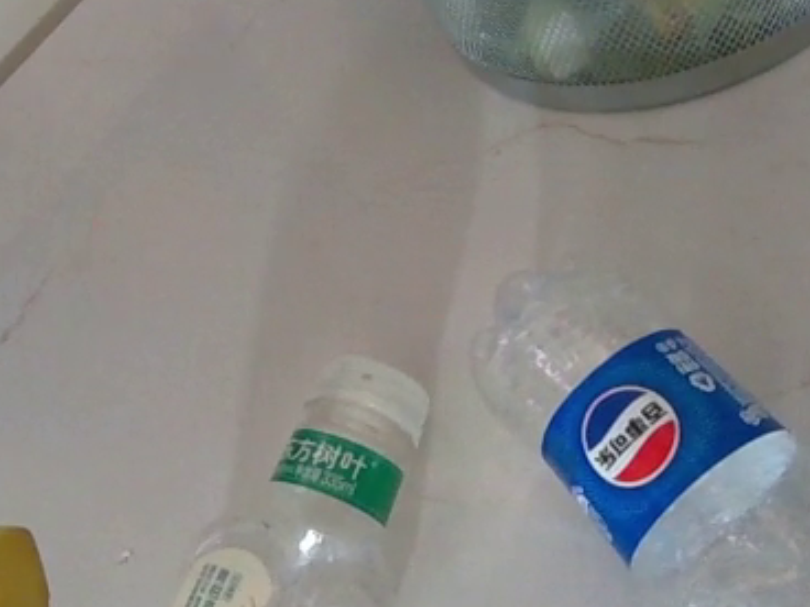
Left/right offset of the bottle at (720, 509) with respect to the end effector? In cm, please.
right by 6.6
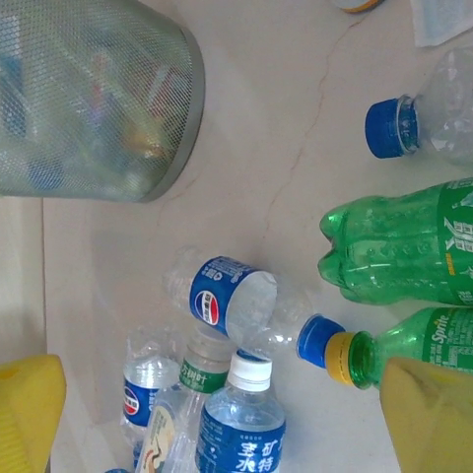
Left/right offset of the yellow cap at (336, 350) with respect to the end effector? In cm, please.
right by 6.6
